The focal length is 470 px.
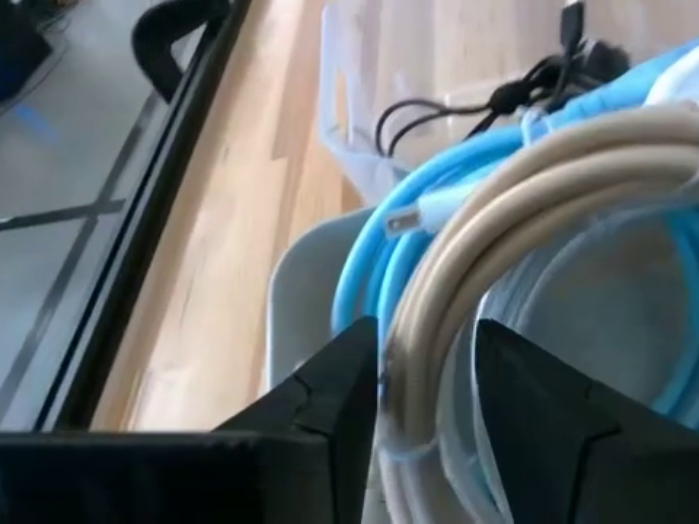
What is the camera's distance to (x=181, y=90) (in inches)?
15.36

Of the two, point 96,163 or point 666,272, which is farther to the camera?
point 96,163

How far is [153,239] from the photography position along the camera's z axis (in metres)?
0.321

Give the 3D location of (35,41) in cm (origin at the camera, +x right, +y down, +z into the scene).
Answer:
(-189.9, -134.1, 302.4)

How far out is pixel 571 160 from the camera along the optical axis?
0.310ft

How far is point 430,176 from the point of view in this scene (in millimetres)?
135

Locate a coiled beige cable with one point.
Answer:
(559,173)

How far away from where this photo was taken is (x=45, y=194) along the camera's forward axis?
219.2 centimetres

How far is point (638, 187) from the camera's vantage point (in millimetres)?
92

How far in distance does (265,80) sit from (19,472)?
1.291 feet

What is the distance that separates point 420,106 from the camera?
30.7cm

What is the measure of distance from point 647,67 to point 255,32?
0.393 metres

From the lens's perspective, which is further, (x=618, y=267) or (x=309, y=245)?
(x=309, y=245)

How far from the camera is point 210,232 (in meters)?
0.311

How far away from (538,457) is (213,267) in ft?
0.818

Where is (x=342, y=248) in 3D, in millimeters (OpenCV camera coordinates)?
(-2, -5, 160)

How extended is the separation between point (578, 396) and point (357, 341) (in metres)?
0.040

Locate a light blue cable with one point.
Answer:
(398, 200)

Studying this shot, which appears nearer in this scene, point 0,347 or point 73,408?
point 73,408
